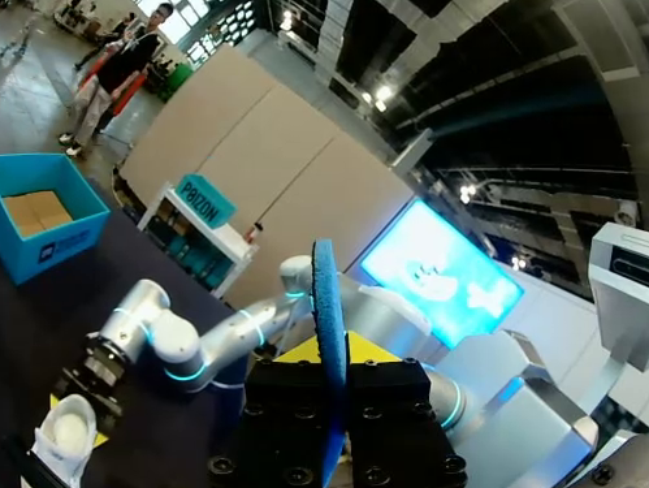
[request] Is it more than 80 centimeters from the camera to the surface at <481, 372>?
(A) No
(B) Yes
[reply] A
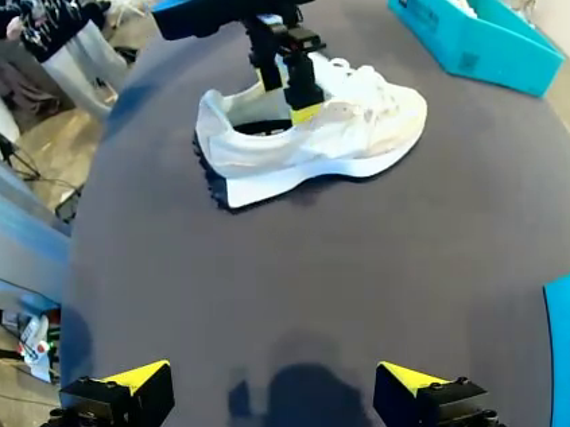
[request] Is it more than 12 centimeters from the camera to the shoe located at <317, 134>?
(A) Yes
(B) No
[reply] A
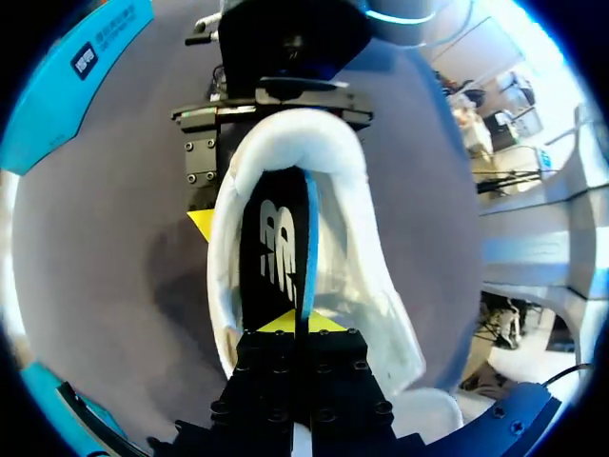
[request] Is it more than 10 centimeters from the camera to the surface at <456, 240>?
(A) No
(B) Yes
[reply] B
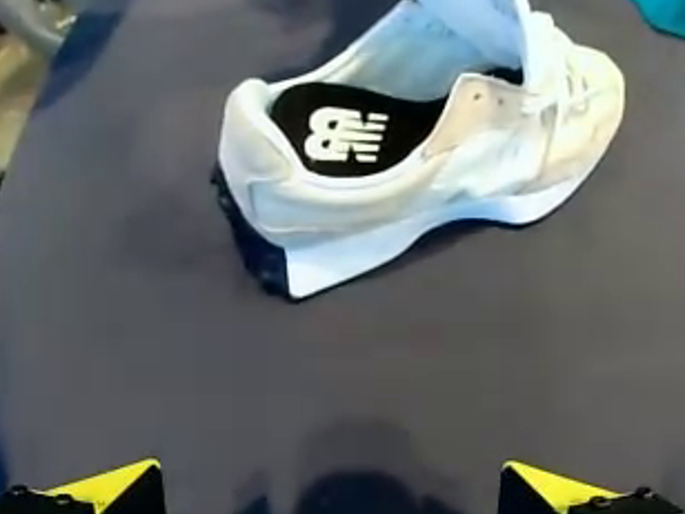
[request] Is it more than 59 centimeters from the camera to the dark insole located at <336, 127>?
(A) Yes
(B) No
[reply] B
